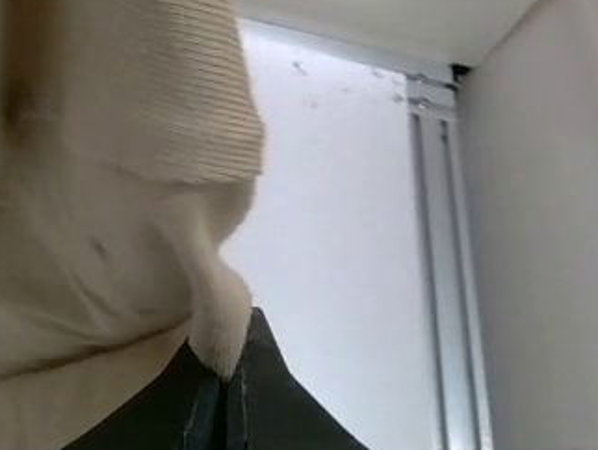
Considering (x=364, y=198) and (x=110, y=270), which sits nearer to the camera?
(x=110, y=270)

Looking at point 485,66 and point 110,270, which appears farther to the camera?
point 485,66

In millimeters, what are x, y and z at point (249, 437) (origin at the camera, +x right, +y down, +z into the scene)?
(-6, 24, 82)

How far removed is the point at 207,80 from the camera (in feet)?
0.380

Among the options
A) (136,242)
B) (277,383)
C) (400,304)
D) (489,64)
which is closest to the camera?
(277,383)

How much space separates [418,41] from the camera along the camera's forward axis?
73.1 cm

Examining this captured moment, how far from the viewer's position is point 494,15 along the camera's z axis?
702 mm

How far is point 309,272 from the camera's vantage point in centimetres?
58.4

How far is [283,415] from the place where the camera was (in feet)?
0.294

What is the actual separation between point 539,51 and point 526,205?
14.2 centimetres

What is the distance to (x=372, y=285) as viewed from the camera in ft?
1.968

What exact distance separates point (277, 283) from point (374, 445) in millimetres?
140

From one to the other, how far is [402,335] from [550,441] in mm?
140

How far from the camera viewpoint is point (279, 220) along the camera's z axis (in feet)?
1.956

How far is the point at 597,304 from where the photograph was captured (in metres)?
0.558

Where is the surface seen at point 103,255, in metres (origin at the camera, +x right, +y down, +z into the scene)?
(-0.040, 0.006, 0.148)

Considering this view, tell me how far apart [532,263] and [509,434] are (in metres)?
0.144

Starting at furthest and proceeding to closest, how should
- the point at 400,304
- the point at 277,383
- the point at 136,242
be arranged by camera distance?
the point at 400,304 → the point at 136,242 → the point at 277,383

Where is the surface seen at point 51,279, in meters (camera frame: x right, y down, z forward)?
(-0.057, 0.013, 0.165)

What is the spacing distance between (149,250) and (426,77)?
639mm

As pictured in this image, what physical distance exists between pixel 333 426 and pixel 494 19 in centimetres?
68.2

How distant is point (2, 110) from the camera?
5.85 inches

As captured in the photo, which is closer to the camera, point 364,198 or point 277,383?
point 277,383
